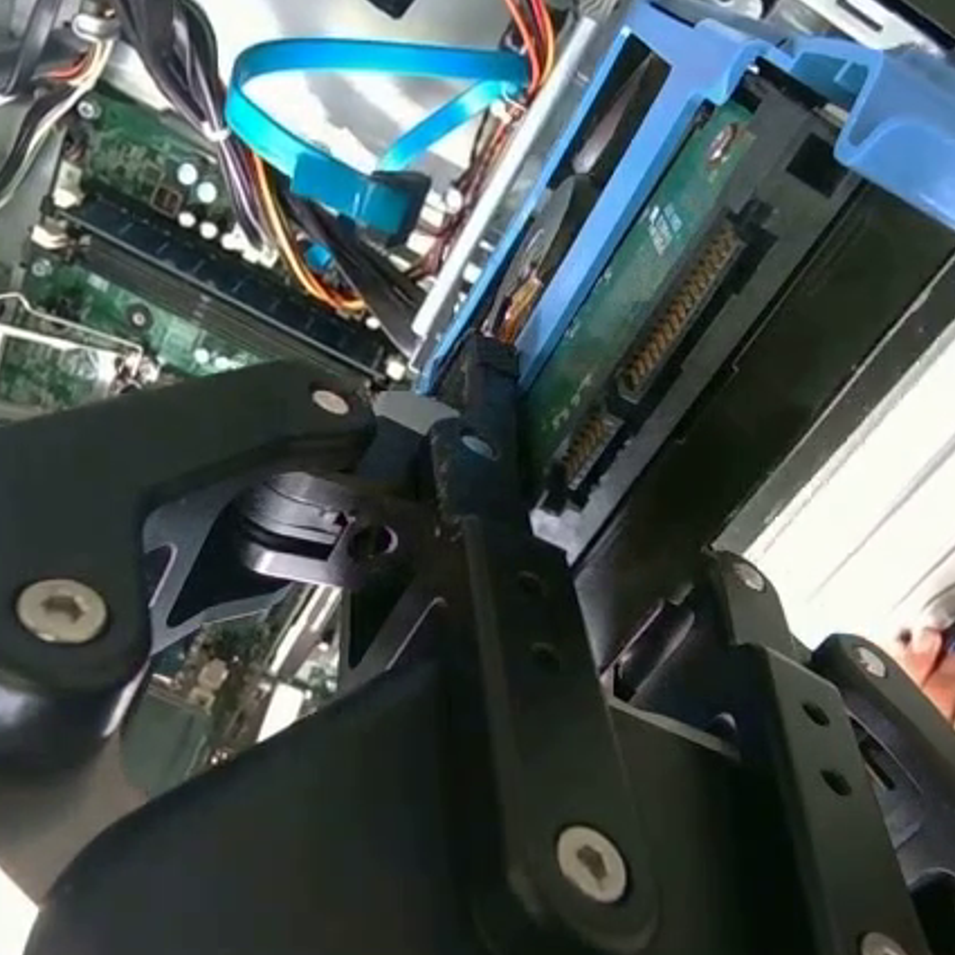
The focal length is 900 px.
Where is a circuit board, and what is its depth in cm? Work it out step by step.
Pixel: (637, 311)
Edge pixels: (537, 467), (751, 137)
Size in the image = sqrt((751 - 537)**2 + (467 - 137)**2) = 393 px
Actual size ~ 5.4 cm
Distance from the camera = focal length * actual size / size in the image = 900 * 5.4 / 393 = 12.4 cm
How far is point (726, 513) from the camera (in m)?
0.127
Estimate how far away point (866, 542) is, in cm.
44.6
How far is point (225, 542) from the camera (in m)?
0.102
